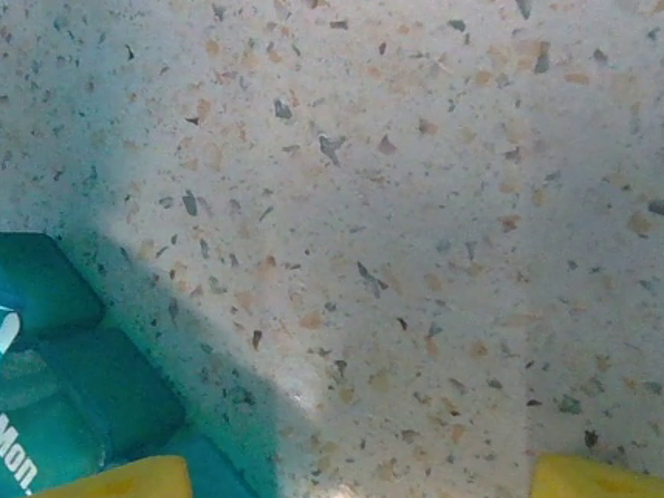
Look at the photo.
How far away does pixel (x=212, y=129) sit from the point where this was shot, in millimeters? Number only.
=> 117
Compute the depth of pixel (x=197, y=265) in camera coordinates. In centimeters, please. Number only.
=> 12.0
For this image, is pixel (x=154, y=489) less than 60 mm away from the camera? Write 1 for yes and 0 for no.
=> 0
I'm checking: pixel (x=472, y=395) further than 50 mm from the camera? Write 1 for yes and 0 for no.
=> 1
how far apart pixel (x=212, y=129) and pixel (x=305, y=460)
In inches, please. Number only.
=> 2.5
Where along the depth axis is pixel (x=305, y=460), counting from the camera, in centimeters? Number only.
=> 11.0
